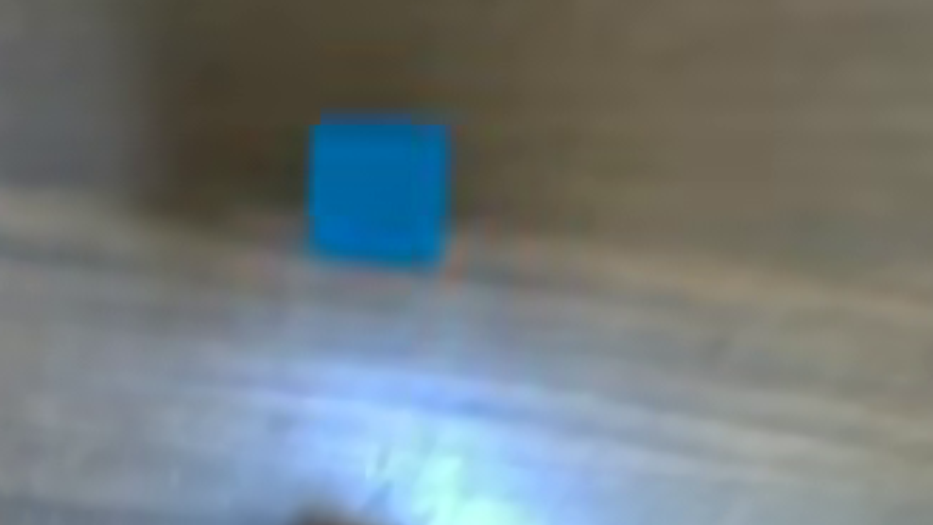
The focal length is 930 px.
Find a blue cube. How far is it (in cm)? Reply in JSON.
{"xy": [375, 151], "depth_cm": 18.4}
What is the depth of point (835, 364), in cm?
21.4
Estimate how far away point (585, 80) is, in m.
0.205
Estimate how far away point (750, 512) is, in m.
0.222
